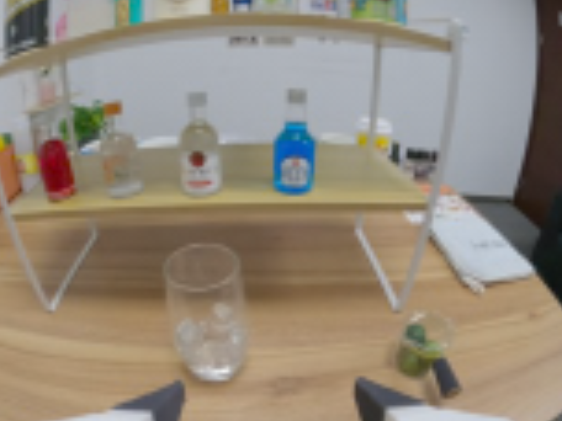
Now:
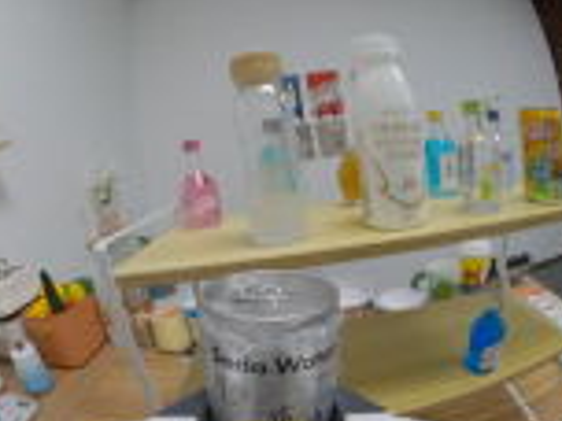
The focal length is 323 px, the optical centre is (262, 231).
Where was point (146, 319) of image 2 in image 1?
hidden
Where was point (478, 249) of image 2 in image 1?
[377, 128]
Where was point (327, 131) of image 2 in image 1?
hidden
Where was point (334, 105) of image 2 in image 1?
out of view
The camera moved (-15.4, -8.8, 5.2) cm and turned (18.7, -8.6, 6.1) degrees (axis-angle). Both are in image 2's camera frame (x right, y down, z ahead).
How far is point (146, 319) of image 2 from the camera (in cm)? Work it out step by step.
In image 1: hidden, so can't triangulate
Estimated depth ≈ 70.1 cm
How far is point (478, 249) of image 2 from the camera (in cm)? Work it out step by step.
In image 1: (377, 128)
Lens distortion: too large to triangulate
Estimated depth ≈ 63.8 cm
